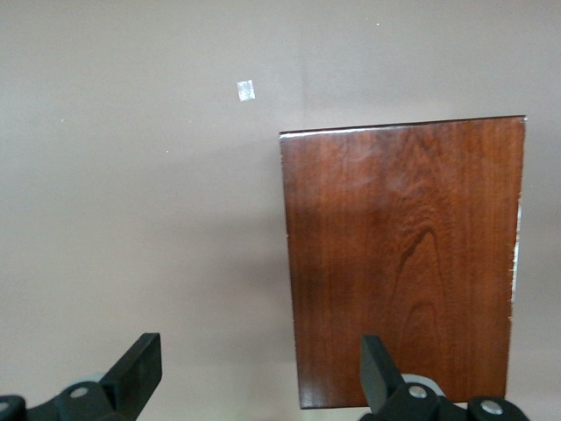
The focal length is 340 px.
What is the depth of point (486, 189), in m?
0.365
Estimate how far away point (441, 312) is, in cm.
39.6
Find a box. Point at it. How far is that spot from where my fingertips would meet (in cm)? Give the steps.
Where the fingertips would meet: at (261, 342), depth ≈ 16.4 cm
Box: at (402, 263), depth ≈ 38.5 cm
Forward = object depth - fingertip depth = 38.5 - 16.4 = 22.1 cm
Right of the fingertips ≈ 14.6 cm
Down from the fingertips ≈ -0.6 cm
Distance = √(forward² + right² + down²) = √(22.1² + 14.6² + (-0.6)²) = 26.5 cm
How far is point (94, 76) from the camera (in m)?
0.550
